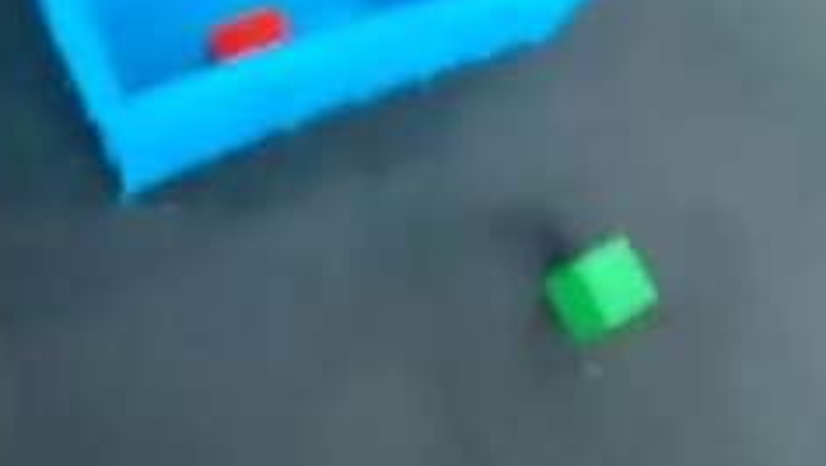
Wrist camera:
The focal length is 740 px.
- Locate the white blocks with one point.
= Not visible.
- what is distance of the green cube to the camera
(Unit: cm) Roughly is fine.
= 30
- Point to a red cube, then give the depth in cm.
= (246, 36), 26 cm
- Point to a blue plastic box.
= (362, 71)
